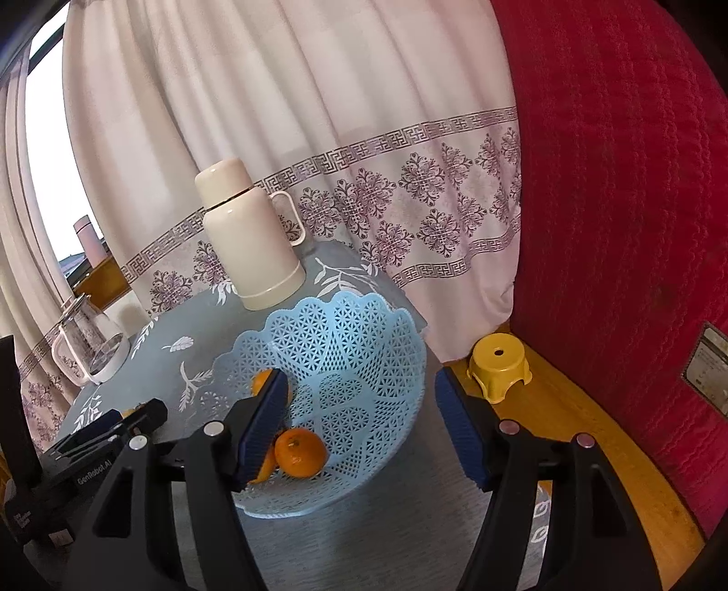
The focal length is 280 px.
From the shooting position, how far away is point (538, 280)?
2.849ft

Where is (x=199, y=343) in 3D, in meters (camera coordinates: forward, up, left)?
(0.405, -0.074, 0.269)

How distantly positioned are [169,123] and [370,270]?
0.581 m

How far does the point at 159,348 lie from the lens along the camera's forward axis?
443 mm

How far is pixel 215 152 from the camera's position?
1.748 ft

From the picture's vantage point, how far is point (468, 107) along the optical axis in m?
0.622

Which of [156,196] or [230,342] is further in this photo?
[156,196]

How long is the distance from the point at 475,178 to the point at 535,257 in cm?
37.2

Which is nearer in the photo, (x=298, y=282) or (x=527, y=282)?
(x=298, y=282)

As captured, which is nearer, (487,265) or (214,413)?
(214,413)

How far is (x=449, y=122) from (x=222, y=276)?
74.1cm

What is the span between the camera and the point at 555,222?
71.7 cm

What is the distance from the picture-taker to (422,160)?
63.9 cm

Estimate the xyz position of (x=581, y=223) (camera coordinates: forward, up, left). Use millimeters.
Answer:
(614, 223, -649)

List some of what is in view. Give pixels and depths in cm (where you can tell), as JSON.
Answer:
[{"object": "red cushioned wall", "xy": [614, 182]}, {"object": "orange", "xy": [300, 453], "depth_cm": 17.0}, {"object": "yellow stool", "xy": [498, 366], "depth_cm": 85.6}]

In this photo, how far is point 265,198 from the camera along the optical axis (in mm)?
399

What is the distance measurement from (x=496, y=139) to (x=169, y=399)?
1033 millimetres

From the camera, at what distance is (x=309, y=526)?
0.142m
